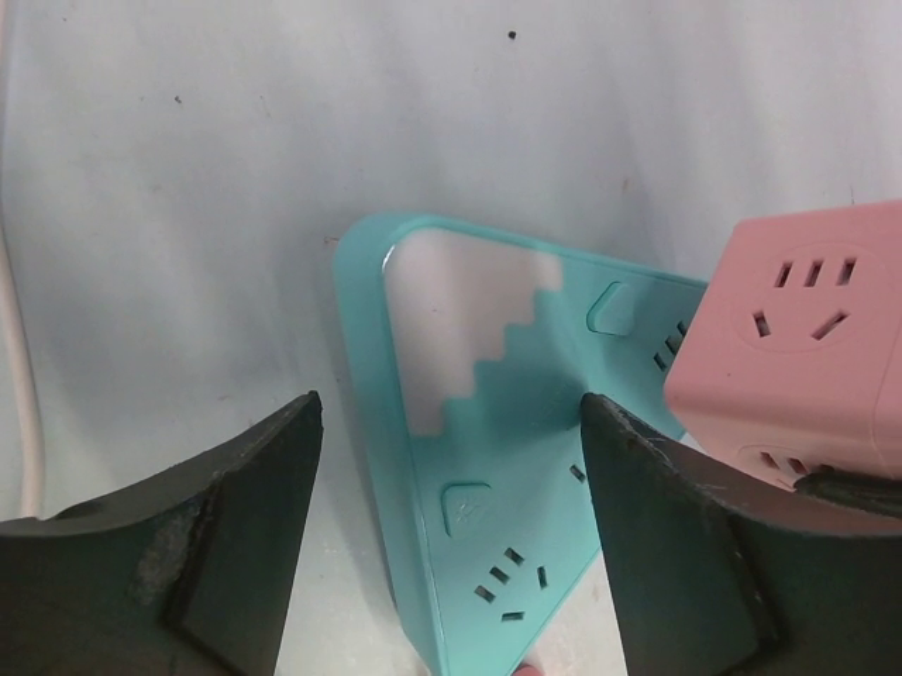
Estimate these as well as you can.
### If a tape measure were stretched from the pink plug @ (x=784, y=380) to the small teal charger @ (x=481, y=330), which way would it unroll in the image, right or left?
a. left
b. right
a. left

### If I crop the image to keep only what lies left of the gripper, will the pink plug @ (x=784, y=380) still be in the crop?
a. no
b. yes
a. no

